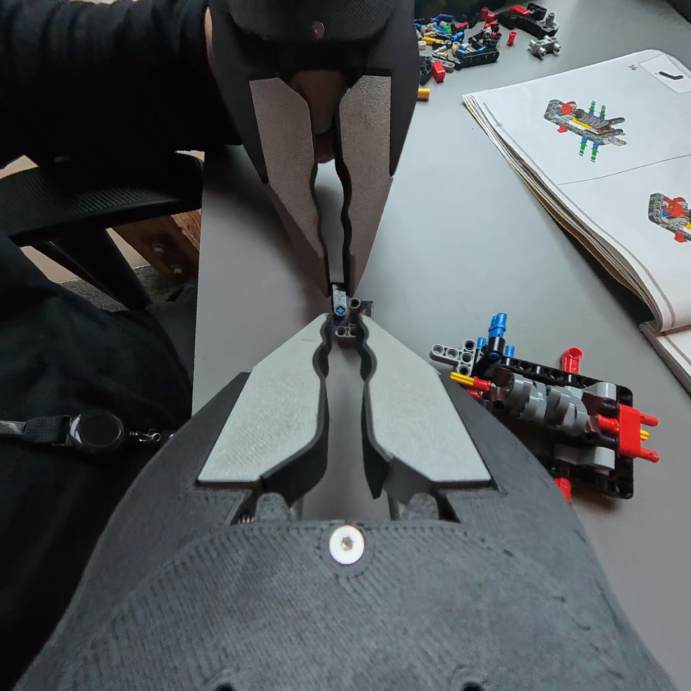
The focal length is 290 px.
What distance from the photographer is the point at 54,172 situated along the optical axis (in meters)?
0.290

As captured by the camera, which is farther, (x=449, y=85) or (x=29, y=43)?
(x=449, y=85)

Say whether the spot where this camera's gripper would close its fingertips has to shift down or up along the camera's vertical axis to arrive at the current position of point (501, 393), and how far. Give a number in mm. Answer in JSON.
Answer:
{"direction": "down", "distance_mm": 38}

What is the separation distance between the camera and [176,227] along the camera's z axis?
901mm

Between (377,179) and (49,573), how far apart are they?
10.85 inches

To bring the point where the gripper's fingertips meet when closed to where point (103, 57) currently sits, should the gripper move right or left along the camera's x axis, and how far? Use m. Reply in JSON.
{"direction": "left", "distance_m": 0.172}

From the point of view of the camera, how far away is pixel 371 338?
11.4 cm

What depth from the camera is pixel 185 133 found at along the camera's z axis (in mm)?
250

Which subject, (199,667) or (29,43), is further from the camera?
(29,43)

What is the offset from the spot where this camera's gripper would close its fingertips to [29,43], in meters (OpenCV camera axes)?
(-0.223, -0.200, 0.052)

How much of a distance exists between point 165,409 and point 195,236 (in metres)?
0.939

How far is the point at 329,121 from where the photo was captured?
16.3 centimetres

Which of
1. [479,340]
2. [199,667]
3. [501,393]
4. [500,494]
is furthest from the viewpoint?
[479,340]

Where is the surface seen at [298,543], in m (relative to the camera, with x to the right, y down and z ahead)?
(-0.008, 0.034, 0.050)

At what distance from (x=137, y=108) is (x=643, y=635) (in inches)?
17.30

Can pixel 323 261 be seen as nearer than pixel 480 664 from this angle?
No

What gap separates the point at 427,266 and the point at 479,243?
0.140ft

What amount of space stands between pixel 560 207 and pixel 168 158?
34.6 centimetres

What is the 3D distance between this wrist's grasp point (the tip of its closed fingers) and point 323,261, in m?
0.032

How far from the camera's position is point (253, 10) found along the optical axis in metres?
0.118

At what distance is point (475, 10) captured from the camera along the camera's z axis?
0.324 meters

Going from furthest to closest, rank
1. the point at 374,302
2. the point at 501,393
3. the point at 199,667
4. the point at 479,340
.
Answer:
the point at 374,302, the point at 479,340, the point at 501,393, the point at 199,667

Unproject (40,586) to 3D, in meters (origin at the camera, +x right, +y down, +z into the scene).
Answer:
(-0.165, 0.130, 0.156)

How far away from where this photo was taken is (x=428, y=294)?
197mm

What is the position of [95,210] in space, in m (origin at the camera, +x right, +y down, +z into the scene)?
(-0.231, -0.125, 0.268)

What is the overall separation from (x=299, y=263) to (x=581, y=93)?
30.6 centimetres

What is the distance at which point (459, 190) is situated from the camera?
231 mm
